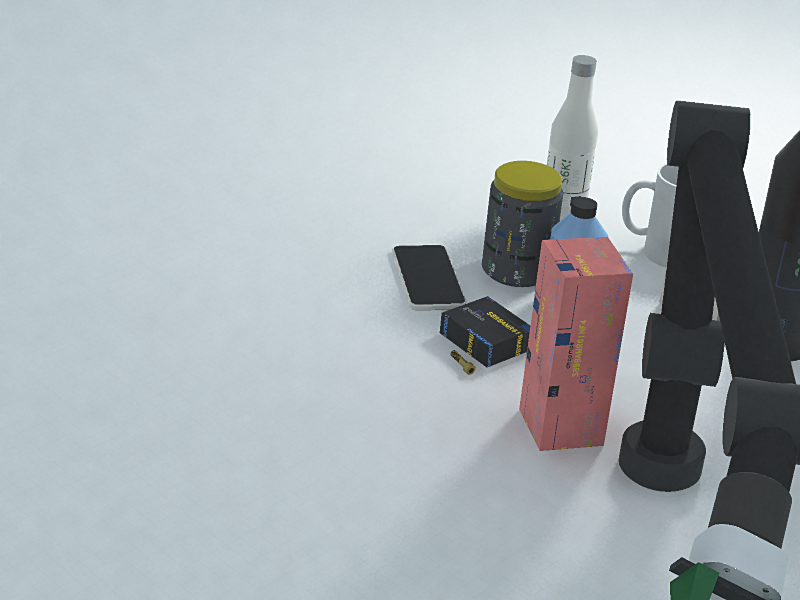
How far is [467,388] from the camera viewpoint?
1.760 m

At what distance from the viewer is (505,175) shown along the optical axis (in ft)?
6.273

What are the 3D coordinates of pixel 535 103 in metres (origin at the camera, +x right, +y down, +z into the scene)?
(0.206, -0.298, 2.425)

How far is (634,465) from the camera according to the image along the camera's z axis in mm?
1624

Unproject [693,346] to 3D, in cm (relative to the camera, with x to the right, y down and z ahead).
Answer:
(28.5, 4.5, 155.1)

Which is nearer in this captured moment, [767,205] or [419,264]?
[767,205]

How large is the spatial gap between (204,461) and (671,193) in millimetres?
707

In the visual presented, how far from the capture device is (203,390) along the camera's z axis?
1721mm

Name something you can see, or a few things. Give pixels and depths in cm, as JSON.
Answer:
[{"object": "bottle", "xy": [575, 134], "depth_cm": 200.7}, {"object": "box", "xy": [574, 342], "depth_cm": 160.5}]

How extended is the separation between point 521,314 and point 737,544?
0.717 meters

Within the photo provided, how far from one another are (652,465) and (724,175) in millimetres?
309

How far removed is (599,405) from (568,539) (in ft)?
0.548

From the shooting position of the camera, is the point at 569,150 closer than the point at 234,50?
Yes

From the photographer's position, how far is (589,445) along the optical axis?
1.682m

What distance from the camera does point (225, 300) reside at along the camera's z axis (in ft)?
6.169

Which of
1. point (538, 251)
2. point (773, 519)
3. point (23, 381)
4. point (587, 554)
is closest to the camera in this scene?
point (773, 519)

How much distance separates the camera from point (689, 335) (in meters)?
1.555

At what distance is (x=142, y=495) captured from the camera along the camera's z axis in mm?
1562
